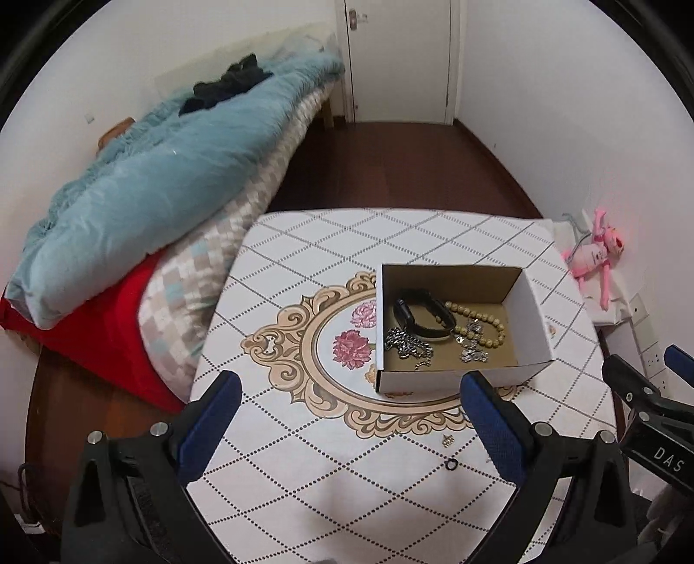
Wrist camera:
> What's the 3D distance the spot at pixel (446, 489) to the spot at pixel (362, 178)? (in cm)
137.1 cm
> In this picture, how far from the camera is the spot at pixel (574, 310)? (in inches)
11.6 in
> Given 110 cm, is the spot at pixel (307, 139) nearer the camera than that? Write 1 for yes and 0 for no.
0
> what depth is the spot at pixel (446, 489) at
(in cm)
19.6 cm
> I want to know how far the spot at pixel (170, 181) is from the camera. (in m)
0.331 m
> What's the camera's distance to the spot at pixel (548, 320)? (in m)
0.291 m
